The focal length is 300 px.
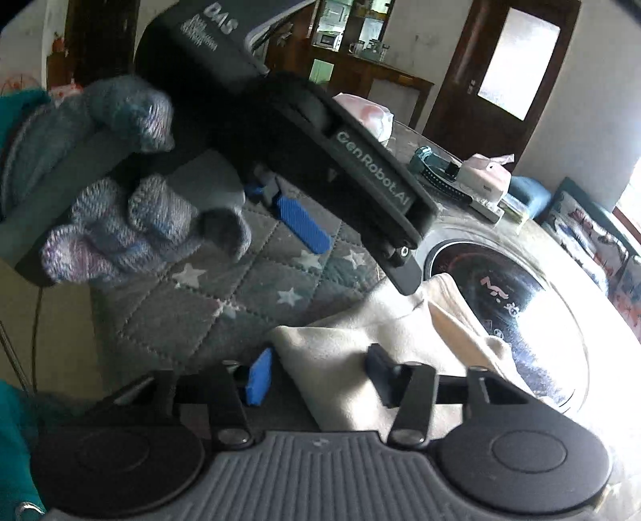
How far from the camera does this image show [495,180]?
418 millimetres

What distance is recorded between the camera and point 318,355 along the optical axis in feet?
0.500

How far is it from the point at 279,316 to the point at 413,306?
0.309 feet

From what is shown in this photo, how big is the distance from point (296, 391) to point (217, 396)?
98 mm

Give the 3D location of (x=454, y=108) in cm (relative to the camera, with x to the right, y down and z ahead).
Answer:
(115.9, -146.5, 209.2)

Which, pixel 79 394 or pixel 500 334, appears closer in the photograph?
pixel 79 394

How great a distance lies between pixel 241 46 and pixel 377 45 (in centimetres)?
281.1

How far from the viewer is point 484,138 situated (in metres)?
1.957

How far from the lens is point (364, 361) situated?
14.6cm

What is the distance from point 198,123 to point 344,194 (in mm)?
68

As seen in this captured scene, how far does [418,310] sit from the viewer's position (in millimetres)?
203

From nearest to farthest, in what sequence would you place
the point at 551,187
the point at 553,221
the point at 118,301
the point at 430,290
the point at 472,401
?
the point at 472,401, the point at 118,301, the point at 430,290, the point at 553,221, the point at 551,187

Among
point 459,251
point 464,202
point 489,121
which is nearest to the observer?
point 459,251

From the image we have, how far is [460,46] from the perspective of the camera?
5.407 ft

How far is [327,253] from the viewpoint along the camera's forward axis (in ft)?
0.844

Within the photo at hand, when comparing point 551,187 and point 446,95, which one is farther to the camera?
point 446,95

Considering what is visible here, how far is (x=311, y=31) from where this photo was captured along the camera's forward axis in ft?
9.957

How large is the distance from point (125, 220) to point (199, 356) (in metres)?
0.098

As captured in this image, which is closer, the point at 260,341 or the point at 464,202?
the point at 260,341

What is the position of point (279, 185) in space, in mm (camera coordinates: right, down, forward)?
(-28, -62, 193)

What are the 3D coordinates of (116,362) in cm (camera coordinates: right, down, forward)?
(-12.3, 5.1, 14.3)

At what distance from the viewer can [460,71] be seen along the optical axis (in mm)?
1820

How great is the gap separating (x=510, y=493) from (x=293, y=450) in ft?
0.141
